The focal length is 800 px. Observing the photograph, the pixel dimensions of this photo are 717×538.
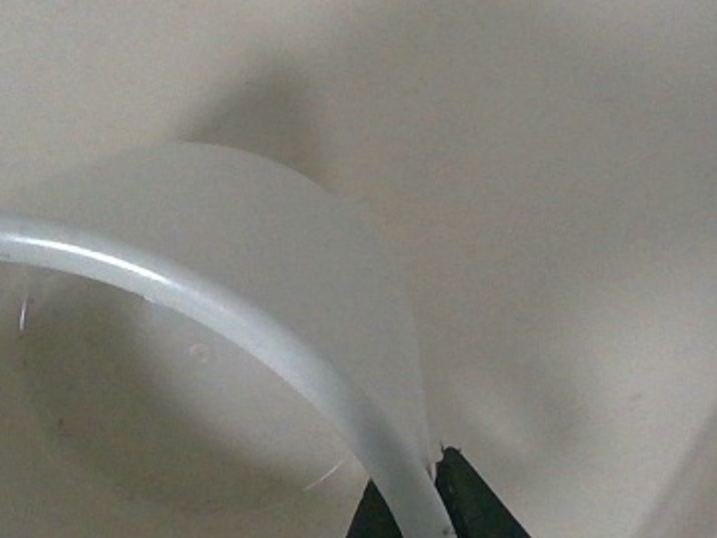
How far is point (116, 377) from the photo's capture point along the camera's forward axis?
0.169 m

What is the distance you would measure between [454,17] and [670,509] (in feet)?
0.420

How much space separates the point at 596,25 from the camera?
0.609 feet

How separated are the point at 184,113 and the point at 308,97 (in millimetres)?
30

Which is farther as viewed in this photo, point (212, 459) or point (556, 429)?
point (556, 429)

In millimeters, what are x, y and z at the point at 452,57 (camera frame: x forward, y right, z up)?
(186, 22, 49)

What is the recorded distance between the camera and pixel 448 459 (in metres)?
0.092

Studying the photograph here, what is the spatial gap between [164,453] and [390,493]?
0.108m

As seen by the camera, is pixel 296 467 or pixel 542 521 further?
pixel 542 521

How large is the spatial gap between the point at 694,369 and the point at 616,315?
2.3 cm

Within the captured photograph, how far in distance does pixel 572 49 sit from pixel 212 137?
86 millimetres

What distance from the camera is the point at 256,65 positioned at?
187 mm

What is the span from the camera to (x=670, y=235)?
19.0 cm

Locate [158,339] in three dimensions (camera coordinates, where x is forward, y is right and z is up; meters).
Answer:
(0.168, -0.043, -0.015)

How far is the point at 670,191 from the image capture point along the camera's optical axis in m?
0.189

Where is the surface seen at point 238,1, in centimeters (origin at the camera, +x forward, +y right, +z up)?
(18.6, -2.8, 6.2)

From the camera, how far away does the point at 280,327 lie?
0.068 m

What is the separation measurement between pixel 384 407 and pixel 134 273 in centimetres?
2.5

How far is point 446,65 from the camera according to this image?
18.7cm

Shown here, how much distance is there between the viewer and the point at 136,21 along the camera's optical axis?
0.610 feet
